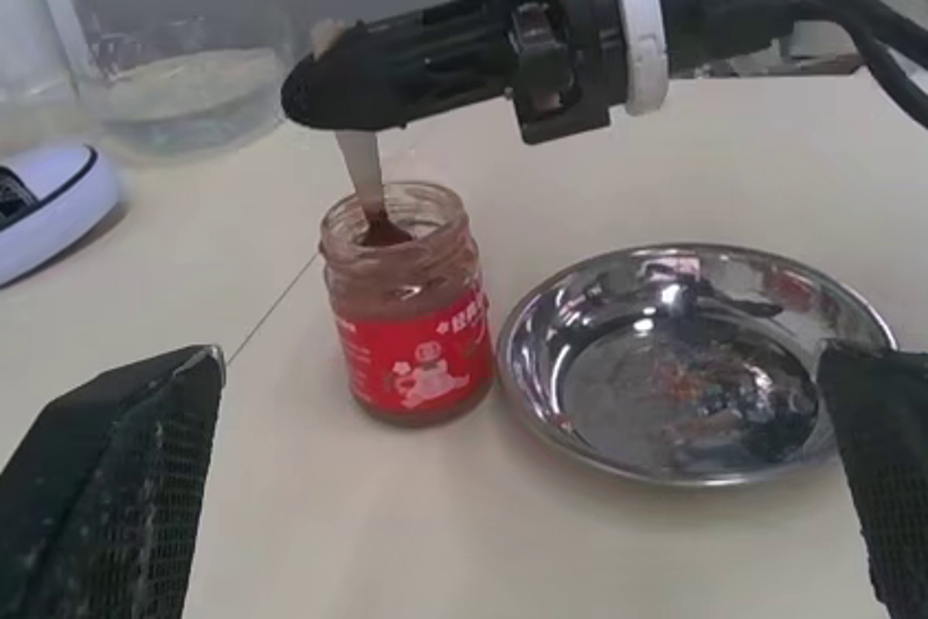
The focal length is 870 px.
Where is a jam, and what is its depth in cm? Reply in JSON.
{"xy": [406, 304], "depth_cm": 29.9}
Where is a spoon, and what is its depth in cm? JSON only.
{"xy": [363, 174], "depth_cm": 30.3}
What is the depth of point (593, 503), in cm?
28.9
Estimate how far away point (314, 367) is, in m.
0.372
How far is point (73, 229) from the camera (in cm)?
48.7
